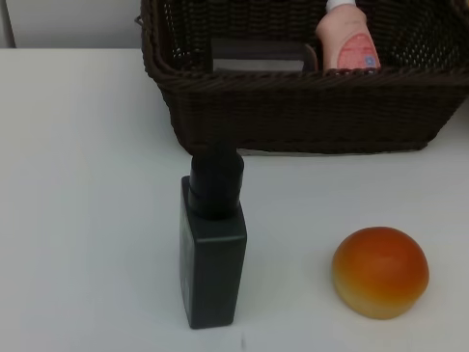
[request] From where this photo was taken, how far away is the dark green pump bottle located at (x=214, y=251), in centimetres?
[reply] I'd estimate 35.8 centimetres.
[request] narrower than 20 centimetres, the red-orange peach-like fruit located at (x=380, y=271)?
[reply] yes
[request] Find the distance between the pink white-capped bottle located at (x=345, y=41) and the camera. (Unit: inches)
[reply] I'd say 21.6 inches.
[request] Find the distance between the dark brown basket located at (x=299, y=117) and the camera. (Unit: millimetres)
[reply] That's 495 millimetres.
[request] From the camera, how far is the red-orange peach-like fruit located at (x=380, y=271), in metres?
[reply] The red-orange peach-like fruit located at (x=380, y=271) sits about 0.416 metres away.
